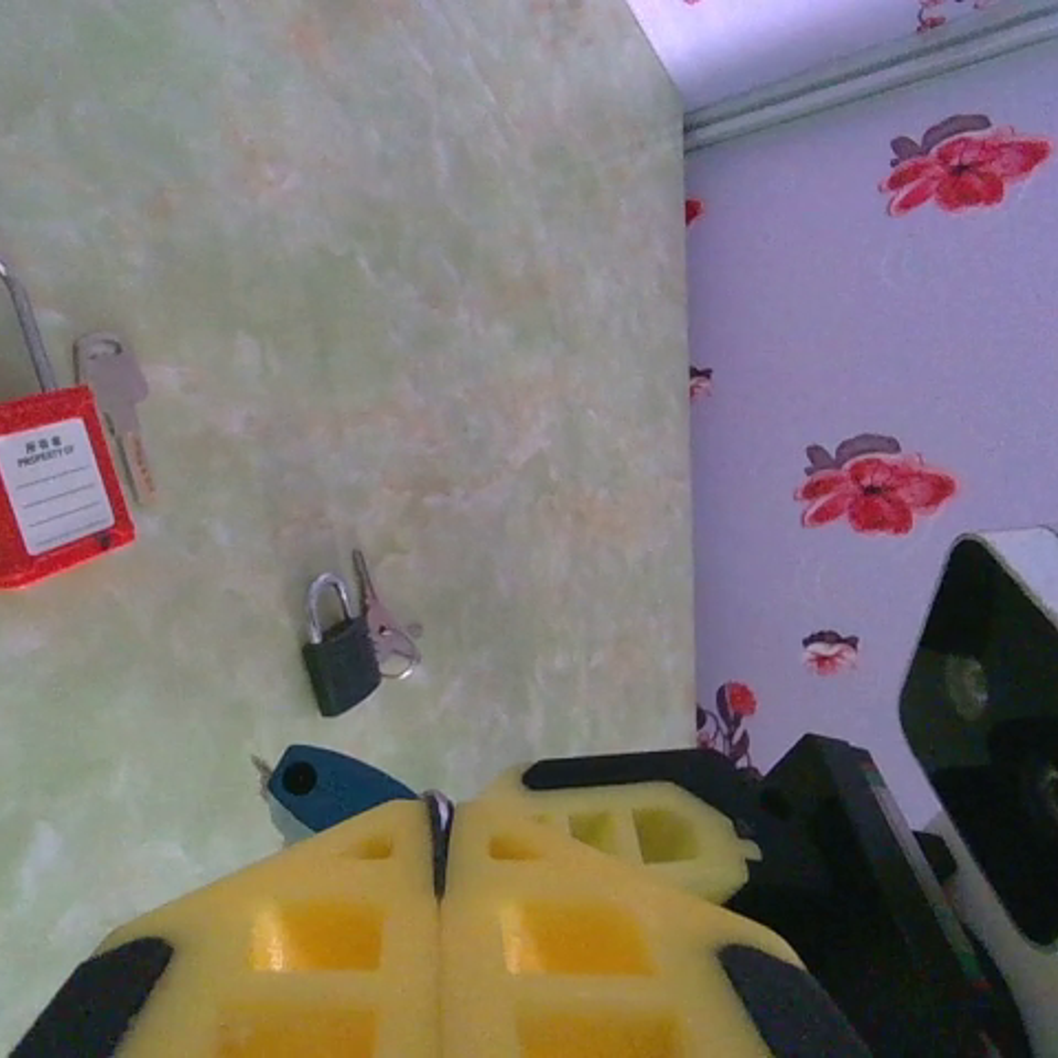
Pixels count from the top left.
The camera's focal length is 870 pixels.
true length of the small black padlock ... 50 millimetres
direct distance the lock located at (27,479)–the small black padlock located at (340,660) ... 143 millimetres
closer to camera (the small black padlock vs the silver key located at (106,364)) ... The silver key
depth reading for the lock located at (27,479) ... 216 millimetres
